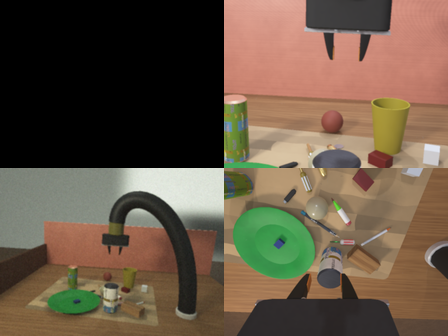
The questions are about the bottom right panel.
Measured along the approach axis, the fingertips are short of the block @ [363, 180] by 21.7 centimetres.
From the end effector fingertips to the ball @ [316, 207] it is 19.2 centimetres.
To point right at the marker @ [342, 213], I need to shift 2.9 centimetres to the right and 2.8 centimetres up.
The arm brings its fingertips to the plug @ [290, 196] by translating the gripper 10.8 centimetres to the left, 7.0 centimetres up and 23.2 centimetres forward.
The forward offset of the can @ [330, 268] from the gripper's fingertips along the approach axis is 12.0 centimetres.
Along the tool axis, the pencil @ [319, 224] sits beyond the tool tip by 22.9 centimetres.
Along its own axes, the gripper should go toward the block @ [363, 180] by 7.6 centimetres to the right and 10.8 centimetres up.
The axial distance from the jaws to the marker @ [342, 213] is 22.2 centimetres.
